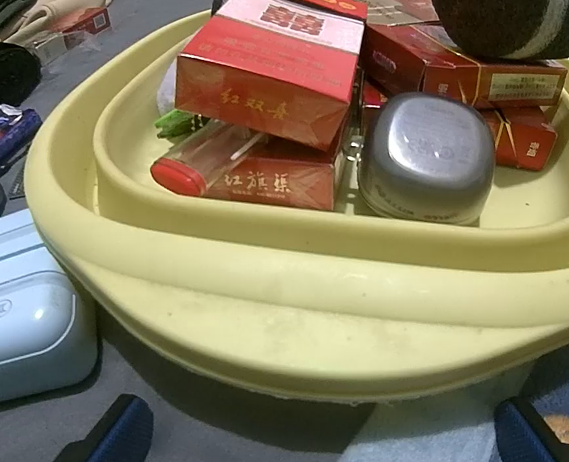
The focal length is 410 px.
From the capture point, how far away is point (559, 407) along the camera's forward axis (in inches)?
3.74

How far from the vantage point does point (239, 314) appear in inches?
3.40

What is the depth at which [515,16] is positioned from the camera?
121mm

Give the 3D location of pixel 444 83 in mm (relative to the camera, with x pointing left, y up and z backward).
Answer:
(-62, 61, -149)

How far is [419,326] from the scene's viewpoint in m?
0.080

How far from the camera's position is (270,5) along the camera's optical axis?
15.0 centimetres

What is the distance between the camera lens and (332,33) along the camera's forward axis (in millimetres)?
148

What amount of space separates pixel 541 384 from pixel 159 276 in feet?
0.376

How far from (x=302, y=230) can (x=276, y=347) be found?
38mm

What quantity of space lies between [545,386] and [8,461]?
0.180 metres

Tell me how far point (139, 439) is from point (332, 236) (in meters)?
0.078

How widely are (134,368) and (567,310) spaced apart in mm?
128

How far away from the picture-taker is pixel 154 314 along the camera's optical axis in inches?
3.54

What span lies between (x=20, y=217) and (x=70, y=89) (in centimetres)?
18.4

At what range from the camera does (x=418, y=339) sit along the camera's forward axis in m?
0.078

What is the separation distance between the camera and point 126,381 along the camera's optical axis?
12.1 cm

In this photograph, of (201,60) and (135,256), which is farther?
(201,60)

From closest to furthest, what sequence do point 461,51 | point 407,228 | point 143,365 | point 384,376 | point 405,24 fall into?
1. point 384,376
2. point 407,228
3. point 143,365
4. point 461,51
5. point 405,24

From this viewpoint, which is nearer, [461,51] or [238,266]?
[238,266]

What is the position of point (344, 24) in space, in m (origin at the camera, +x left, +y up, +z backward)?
(-0.023, 0.088, -0.155)

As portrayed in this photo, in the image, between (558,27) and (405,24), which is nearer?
(558,27)

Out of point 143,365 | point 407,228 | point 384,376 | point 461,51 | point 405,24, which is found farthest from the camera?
point 405,24

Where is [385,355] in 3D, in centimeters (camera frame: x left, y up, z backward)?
(-2.0, -2.5, -7.8)
